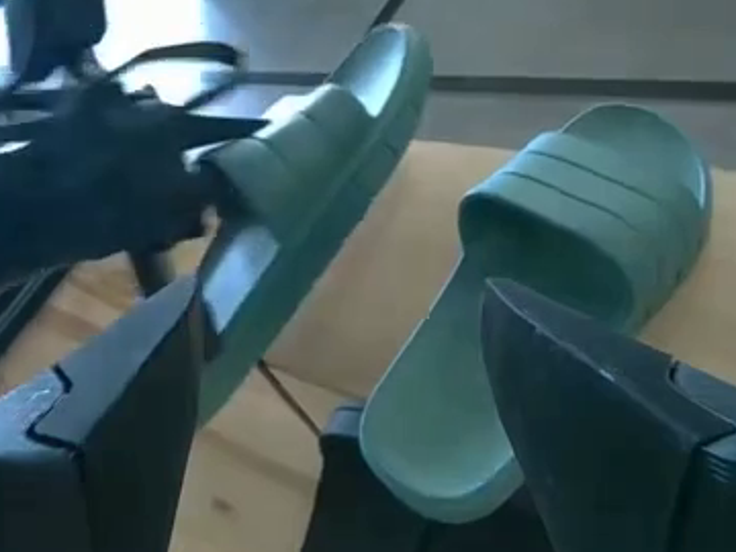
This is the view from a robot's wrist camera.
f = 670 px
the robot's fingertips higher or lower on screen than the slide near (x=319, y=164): lower
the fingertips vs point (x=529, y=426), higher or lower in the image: higher
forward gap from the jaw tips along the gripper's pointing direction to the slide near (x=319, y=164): 8 in
